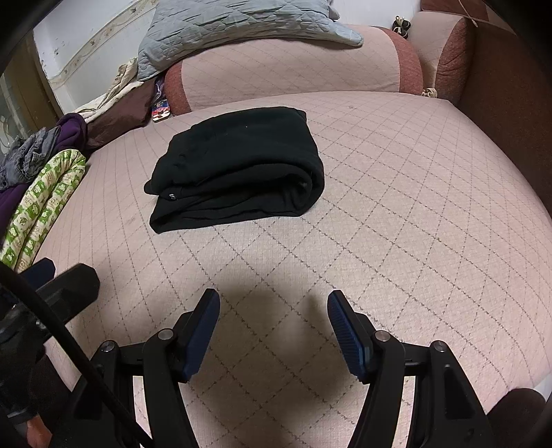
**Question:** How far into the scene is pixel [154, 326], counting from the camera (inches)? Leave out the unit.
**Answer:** 6.1

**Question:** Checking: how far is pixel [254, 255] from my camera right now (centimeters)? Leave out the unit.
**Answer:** 18.8

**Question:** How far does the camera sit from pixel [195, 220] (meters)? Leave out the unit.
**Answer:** 0.217

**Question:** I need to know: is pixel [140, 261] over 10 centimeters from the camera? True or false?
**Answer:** True

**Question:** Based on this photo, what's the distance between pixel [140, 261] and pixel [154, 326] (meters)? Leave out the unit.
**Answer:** 0.085

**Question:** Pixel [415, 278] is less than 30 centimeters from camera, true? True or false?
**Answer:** True

